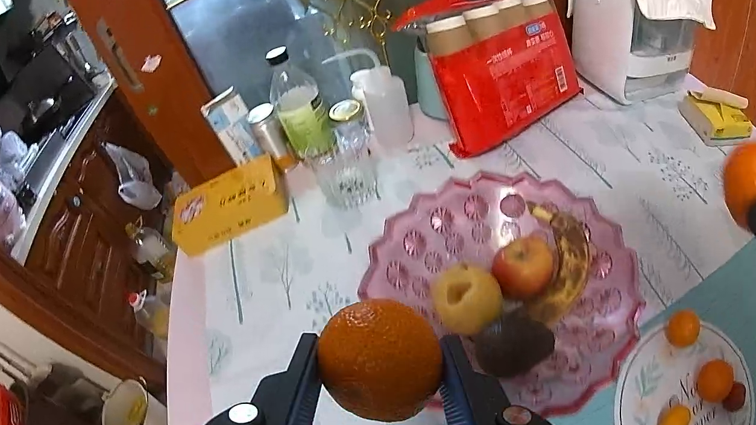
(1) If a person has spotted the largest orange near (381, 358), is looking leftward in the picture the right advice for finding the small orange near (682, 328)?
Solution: no
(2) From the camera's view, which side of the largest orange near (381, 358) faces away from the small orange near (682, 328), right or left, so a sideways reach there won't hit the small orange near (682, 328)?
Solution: left
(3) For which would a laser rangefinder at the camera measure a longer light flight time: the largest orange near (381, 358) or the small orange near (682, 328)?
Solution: the small orange
